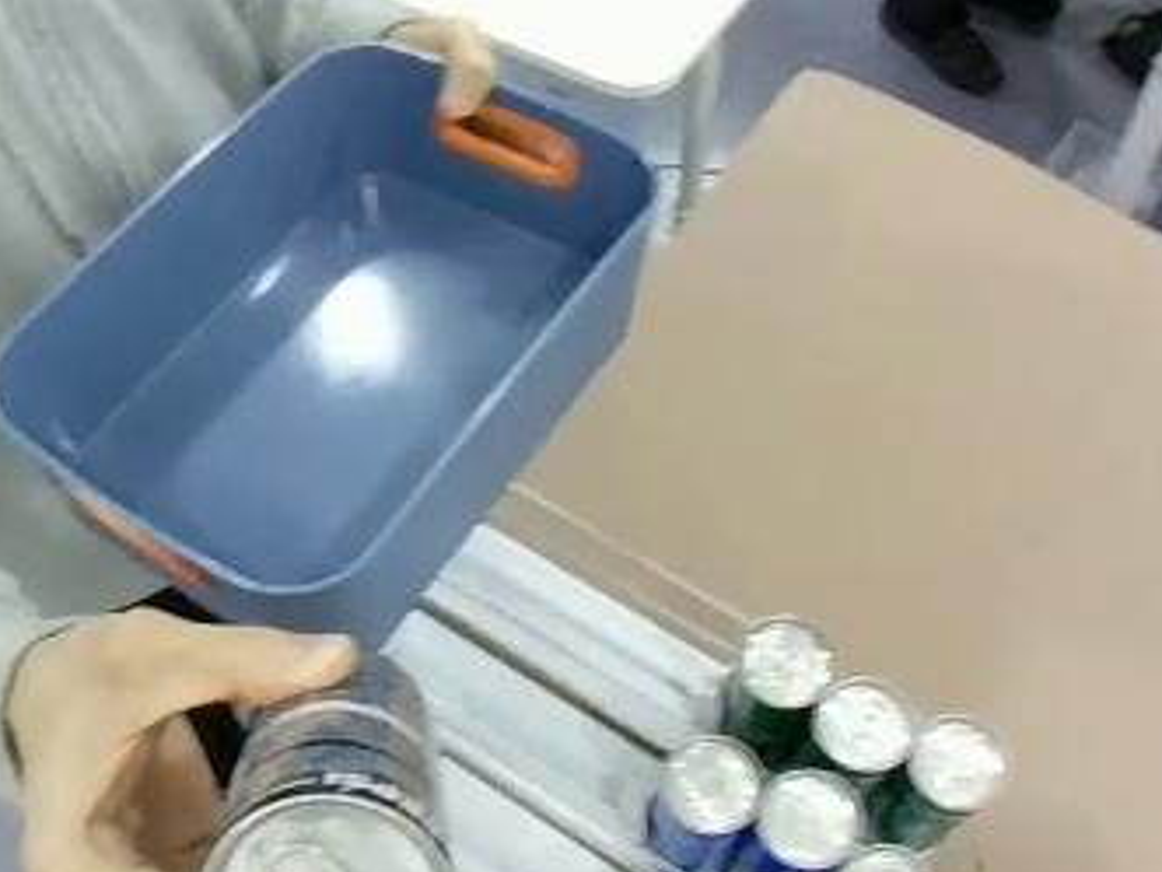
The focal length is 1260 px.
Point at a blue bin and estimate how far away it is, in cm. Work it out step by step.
Location: (320, 348)
Endpoints: (170, 183), (524, 463)
Apparent size = sqrt((524 - 170)**2 + (463 - 183)**2) = 451 px
True size ~ 20.7 cm
Depth = focal length * true size / apparent size = 1260 * 20.7 / 451 = 57.8 cm
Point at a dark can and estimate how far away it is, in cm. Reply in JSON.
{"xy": [789, 663], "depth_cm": 63.9}
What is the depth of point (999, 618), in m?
0.786
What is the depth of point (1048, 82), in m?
2.173
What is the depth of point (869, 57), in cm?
222.3
